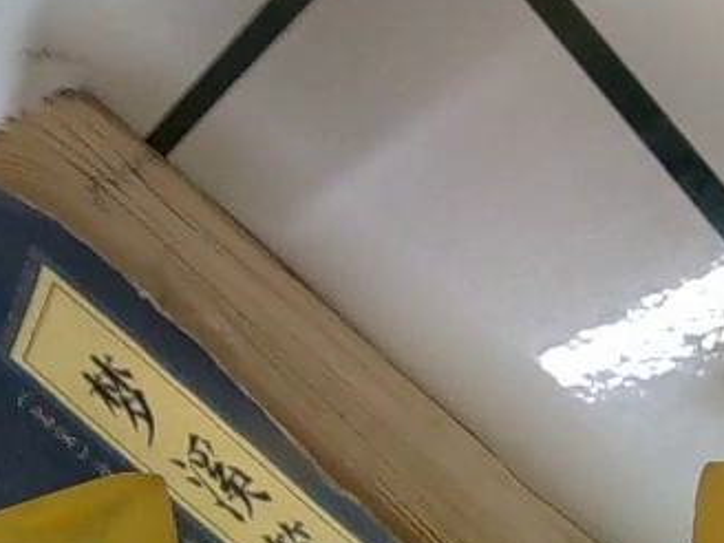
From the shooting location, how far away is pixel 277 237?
4.76 inches

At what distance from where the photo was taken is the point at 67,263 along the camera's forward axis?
118mm

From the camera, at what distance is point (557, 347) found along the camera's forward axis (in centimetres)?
11.0

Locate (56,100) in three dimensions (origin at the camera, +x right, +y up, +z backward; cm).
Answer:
(-4.3, 2.4, -12.3)

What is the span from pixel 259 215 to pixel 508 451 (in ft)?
0.156

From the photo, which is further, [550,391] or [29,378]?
[29,378]

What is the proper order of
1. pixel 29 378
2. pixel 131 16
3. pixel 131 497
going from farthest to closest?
pixel 29 378 → pixel 131 16 → pixel 131 497

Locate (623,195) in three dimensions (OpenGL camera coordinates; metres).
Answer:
(0.029, 0.008, -0.095)

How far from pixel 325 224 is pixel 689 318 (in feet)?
0.155

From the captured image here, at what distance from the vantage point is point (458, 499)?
0.121 m

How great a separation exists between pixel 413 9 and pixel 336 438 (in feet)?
0.186

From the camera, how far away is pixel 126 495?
3.45 inches

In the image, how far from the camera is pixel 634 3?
0.083 m

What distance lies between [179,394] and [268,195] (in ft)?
0.099

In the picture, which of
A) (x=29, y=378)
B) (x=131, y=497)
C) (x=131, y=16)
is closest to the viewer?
(x=131, y=497)

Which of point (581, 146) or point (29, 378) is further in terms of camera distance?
point (29, 378)

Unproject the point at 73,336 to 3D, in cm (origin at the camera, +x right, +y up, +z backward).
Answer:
(-4.1, -0.9, -12.7)

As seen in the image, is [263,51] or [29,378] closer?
[263,51]

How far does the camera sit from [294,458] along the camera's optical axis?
0.390 ft

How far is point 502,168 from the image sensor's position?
10.0 centimetres

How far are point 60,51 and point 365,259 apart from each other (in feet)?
0.169

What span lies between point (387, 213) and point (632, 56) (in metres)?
0.037

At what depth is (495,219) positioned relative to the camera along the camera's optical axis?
10.4 centimetres
